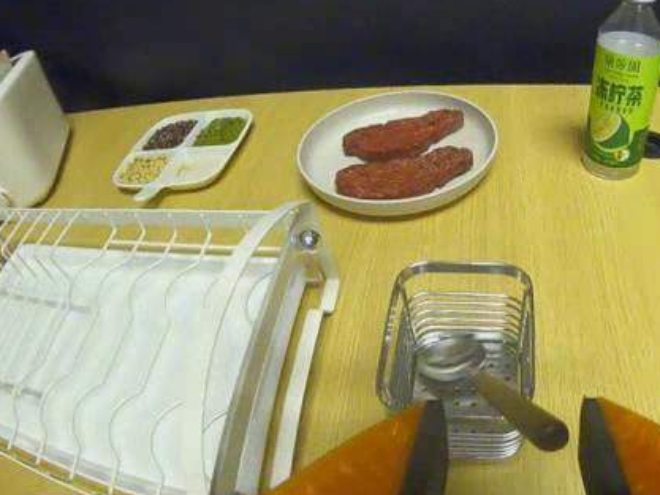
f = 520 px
What's the as-the-crow-flies distance from point (x=344, y=132) to point (x=247, y=465) in cm? Digits only.
=> 40.6
Give a pixel on a white dish rack, and its distance along the optical axis in cm.
=> (x=116, y=348), 38.8cm
Kindly provide the distance between point (x=616, y=174) and point (x=193, y=250). Report lengths in cm. Digits only.
=> 39.3
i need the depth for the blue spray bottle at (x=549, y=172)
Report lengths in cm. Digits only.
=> no blue spray bottle visible
Point to a divided snack tray.
=> (x=184, y=151)
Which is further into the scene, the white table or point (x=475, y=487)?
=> white table not visible
